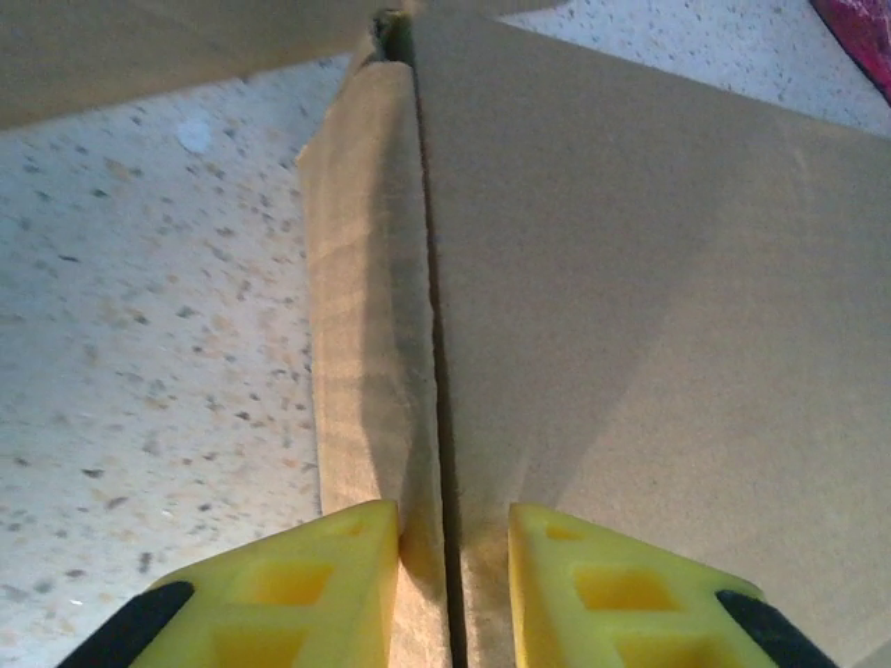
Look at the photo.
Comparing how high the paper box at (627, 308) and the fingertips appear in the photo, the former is higher.
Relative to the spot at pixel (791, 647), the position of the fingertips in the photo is higher.
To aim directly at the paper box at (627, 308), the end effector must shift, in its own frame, up.
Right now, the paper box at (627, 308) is 6.1cm from the gripper tips.
